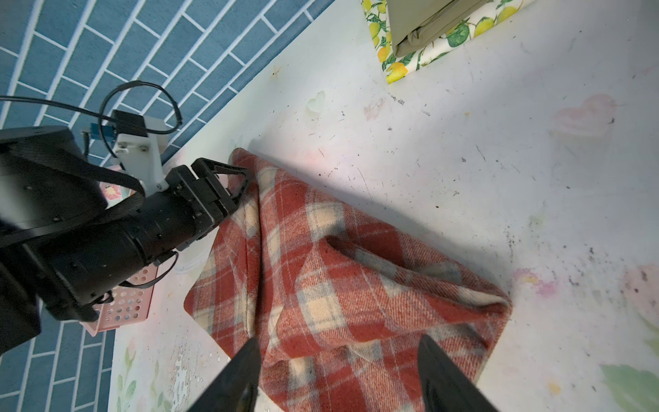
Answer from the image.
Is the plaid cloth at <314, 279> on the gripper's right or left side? Left for the plaid cloth at <314, 279>.
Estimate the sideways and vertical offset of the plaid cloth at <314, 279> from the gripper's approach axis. You'd move 1.7cm left and 6.1cm down.
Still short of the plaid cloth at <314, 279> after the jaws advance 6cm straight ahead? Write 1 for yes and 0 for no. 1
